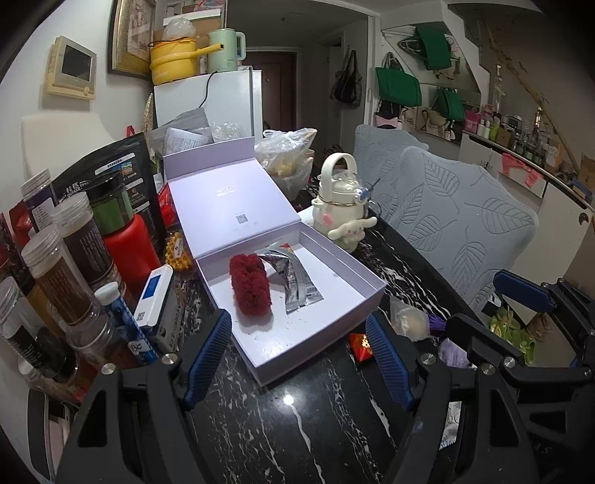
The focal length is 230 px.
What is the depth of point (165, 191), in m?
0.48
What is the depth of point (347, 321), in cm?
29.5
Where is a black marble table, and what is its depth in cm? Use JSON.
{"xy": [260, 428], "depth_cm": 20.8}
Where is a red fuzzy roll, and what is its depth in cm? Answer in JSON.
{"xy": [250, 285], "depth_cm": 31.1}
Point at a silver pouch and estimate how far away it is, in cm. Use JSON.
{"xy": [298, 283], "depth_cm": 35.2}
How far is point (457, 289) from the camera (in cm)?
46.1
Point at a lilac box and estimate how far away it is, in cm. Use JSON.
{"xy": [357, 276], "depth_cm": 37.0}
